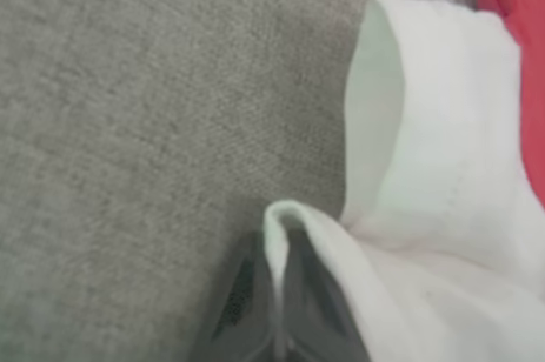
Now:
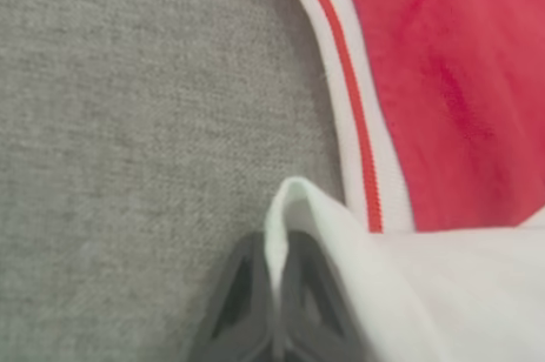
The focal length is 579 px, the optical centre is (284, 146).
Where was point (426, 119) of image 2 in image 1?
out of view
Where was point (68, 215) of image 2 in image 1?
out of view
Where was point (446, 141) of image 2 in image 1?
[534, 6]
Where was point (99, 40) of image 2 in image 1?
out of view
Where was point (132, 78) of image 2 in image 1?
out of view
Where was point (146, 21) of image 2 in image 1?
out of view
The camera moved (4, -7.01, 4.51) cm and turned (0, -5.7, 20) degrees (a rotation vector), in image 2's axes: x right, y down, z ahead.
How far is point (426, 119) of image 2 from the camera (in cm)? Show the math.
In image 1: out of view, so can't triangulate
Estimated depth ≈ 13.0 cm
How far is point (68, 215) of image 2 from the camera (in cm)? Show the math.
In image 1: out of view, so can't triangulate
Estimated depth ≈ 9.2 cm
